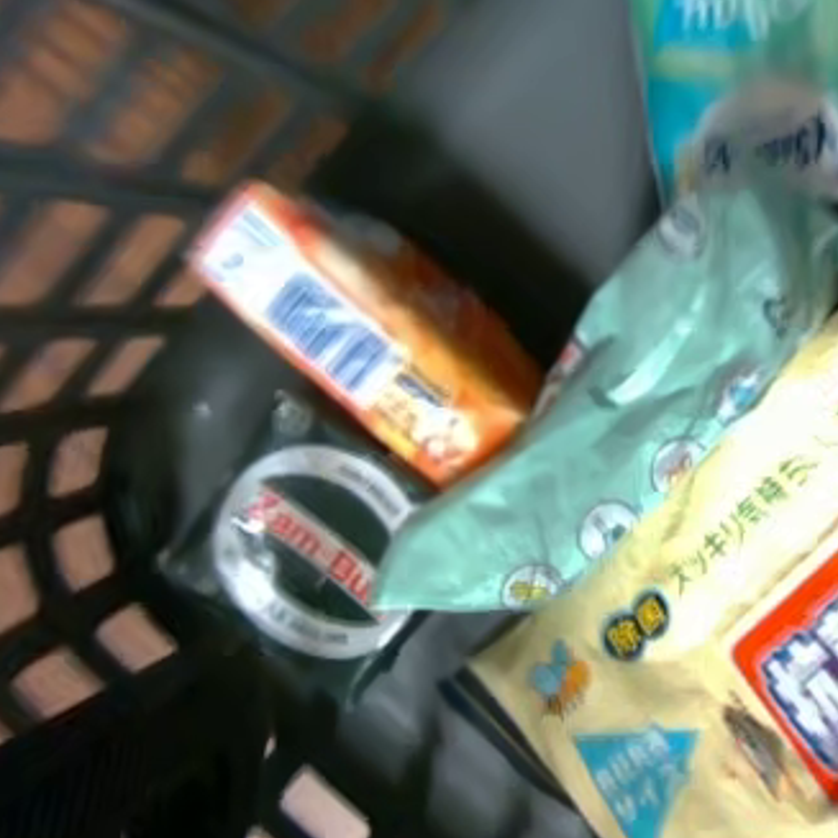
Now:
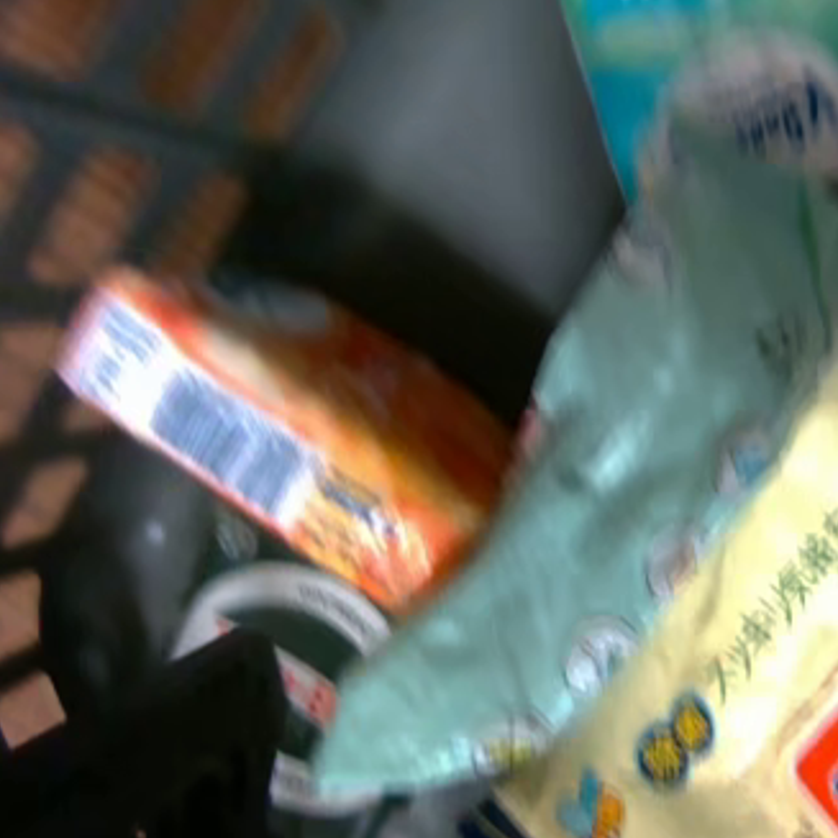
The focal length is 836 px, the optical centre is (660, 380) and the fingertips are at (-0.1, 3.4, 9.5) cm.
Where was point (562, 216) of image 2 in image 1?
[600, 190]
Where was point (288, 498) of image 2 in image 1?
[368, 382]
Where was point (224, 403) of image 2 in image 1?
[329, 300]
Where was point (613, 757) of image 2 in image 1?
[582, 635]
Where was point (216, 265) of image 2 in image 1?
[305, 188]
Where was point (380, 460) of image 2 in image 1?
[448, 362]
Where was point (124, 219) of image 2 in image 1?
[260, 143]
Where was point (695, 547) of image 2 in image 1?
[693, 459]
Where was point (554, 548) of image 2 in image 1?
[580, 445]
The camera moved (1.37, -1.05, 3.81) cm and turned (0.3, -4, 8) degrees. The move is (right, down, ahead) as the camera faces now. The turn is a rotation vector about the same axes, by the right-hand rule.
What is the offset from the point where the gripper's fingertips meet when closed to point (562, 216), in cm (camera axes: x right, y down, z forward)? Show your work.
Match in image 1: (600, 190)
Lens distortion: small
With the camera's turn undone = (600, 190) rotated by (-0.3, 4, -8) degrees = (633, 201)
Shift in x = 633 - 562 = 71 px
Pixels from centre = 633 - 660 = -27 px
Depth = (focal length · move right - pixels from centre · move ahead) / shift = (836 · 1.37 - (-27) · 3.81) / 71 = (1145.32 - (-102.87)) / 71 = 1248.19 / 71 = 17.6 cm
Right of the camera = (x - centre x) · depth / focal length = (562 - 660) · 17.6 / 836 = -2.1 cm
Down from the camera = (y - centre y) · depth / focal length = (216 - 380) · 17.6 / 836 = -3.5 cm
From the fingertips = (right, down, depth) - fingertips = (-2.1, -3.5, 17.6) - (-0.1, 3.4, 9.5) = (-2.0, -6.9, 8.1) cm
Between the fingers? no
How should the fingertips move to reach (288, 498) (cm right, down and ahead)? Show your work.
Match in image 1: (368, 382)
Lens distortion: small
With the camera's turn undone = (368, 382) rotated by (-0.3, 4, -8) degrees = (435, 422)
Shift in x = 435 - 288 = 147 px
Pixels from centre = 435 - 660 = -225 px
Depth = (focal length · move right - pixels from centre · move ahead) / shift = (836 · 1.37 - (-225) · 3.81) / 147 = (1145.32 - (-857.25)) / 147 = 2002.57 / 147 = 13.6 cm
Right of the camera = (x - centre x) · depth / focal length = (288 - 660) · 13.6 / 836 = -6.1 cm
Down from the camera = (y - centre y) · depth / focal length = (498 - 380) · 13.6 / 836 = 1.9 cm
From the fingertips = (right, down, depth) - fingertips = (-6.1, 1.9, 13.6) - (-0.1, 3.4, 9.5) = (-6.0, -1.5, 4.1) cm
Between the fingers? no
